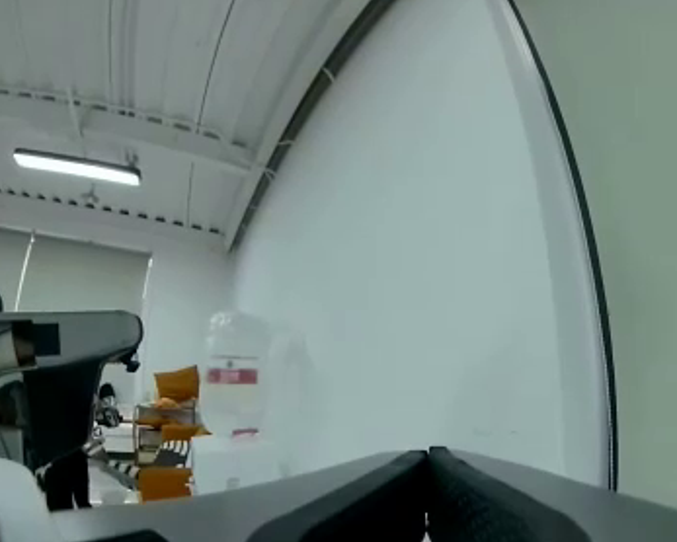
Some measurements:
**What's the camera depth reading for point x=588, y=459? I need it in inches. A rough figure will do.**
11

**In this picture, how far from the camera is point x=227, y=390? I need it in inches. A rough figure will do.**
41

**Between point x=215, y=303 and point x=439, y=71, which is further from where the shot was taken?**
point x=215, y=303

**Let me know how far beyond point x=451, y=180 point x=213, y=106 sits along the viewing direction. I need it in inches. A rough figure will do.**
62

**Calculate the distance from point x=213, y=106 to point x=227, y=390. I need it in inches. A rough figure will do.**
80

**How far away does point x=488, y=139 sit from the point where this was shot? I need it in inches. A rough figure will do.**
19

